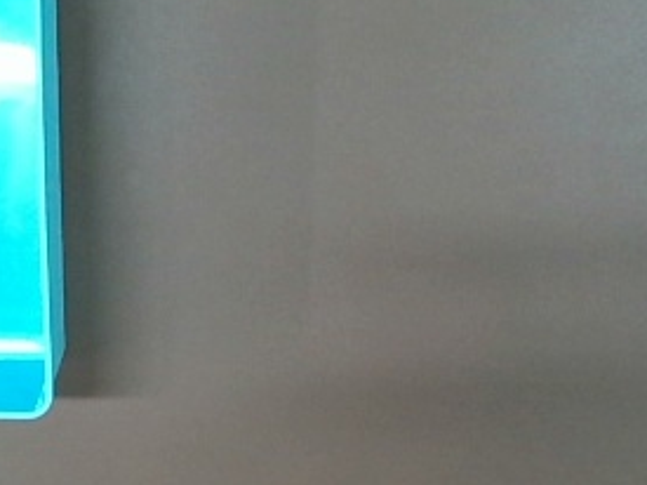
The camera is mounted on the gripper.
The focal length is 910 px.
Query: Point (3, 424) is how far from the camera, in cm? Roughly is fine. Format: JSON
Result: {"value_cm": 60}
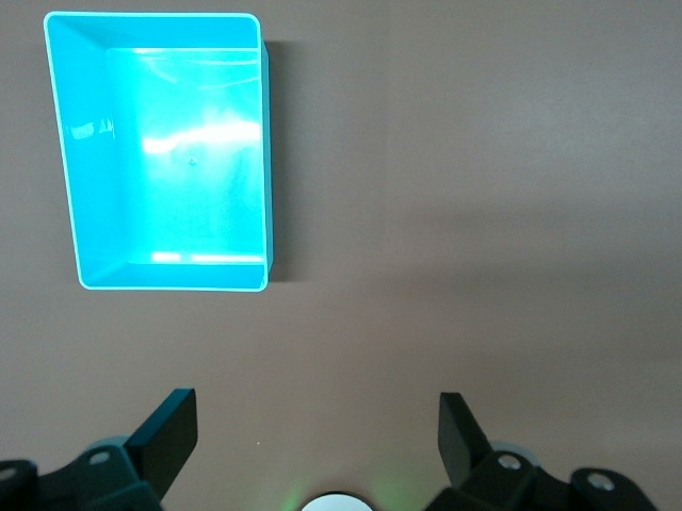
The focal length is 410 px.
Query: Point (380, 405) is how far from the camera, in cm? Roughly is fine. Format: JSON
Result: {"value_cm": 67}
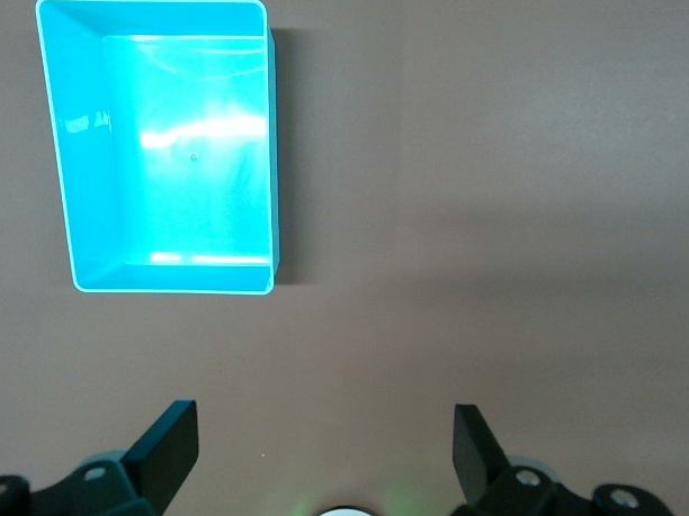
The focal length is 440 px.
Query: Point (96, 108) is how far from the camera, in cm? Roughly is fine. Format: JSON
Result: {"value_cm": 56}
